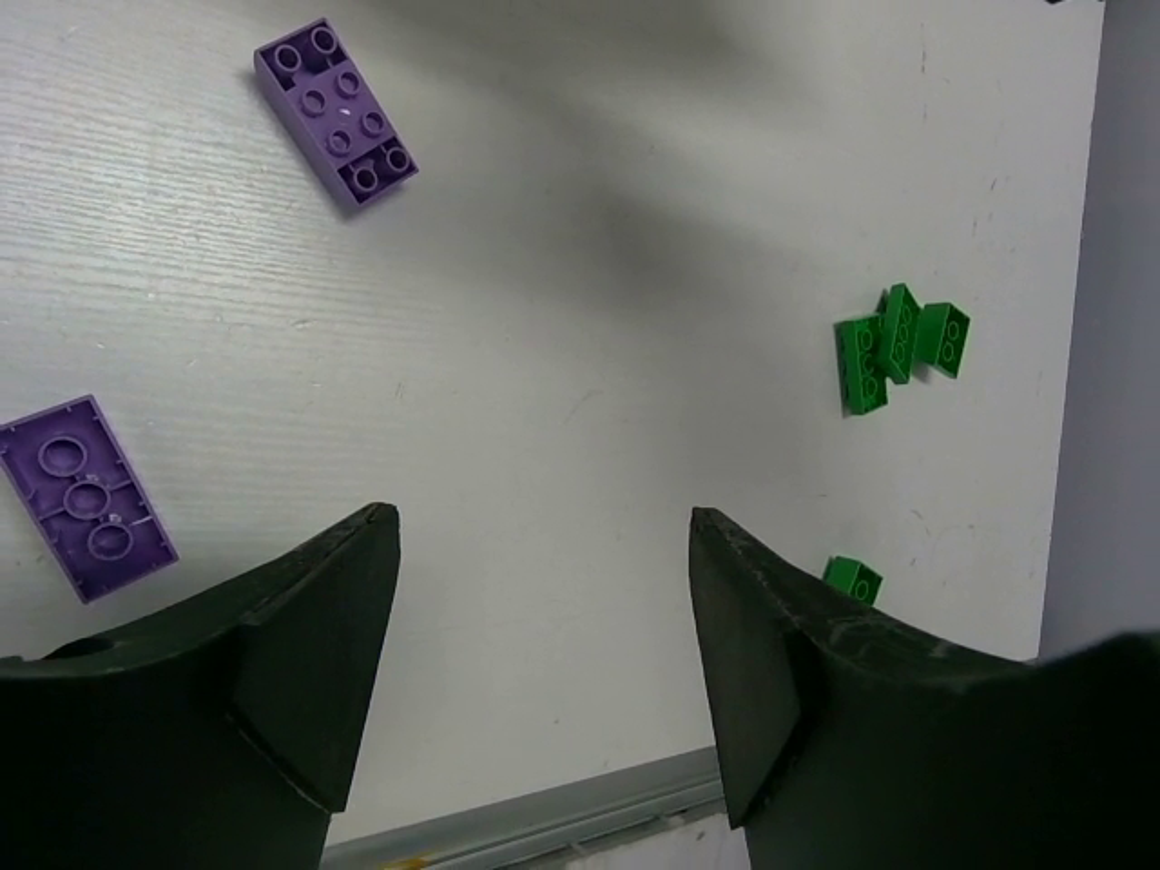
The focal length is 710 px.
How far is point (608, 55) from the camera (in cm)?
35.6
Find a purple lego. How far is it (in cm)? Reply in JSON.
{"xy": [69, 472], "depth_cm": 23.2}
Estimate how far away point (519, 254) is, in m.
0.339
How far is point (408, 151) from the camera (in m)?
0.306
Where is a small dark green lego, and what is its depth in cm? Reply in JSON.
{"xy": [945, 327], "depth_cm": 50.3}
